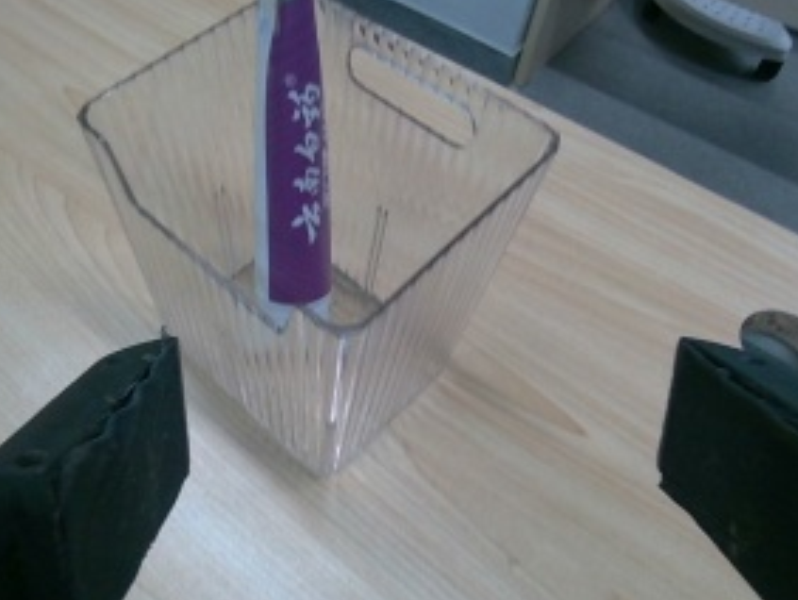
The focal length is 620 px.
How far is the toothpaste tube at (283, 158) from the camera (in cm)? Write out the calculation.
Actual size ≈ 2.3 cm
Opposite edges: (256, 158), (326, 158)
Apparent size = 326 - 256 = 70 px
Depth = focal length · actual size / apparent size = 620 · 2.3 / 70 = 20.4 cm
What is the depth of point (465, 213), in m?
0.21
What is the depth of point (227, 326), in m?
0.19
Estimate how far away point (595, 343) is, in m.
0.28
